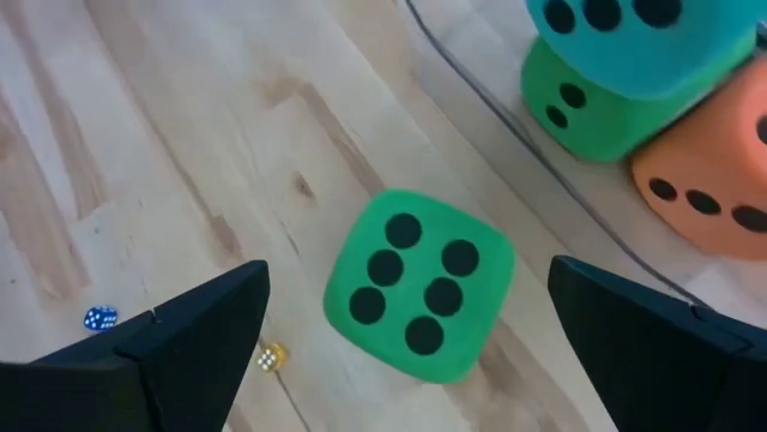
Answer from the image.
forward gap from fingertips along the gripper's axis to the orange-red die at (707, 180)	3 inches
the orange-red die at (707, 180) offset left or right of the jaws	right: 6 inches
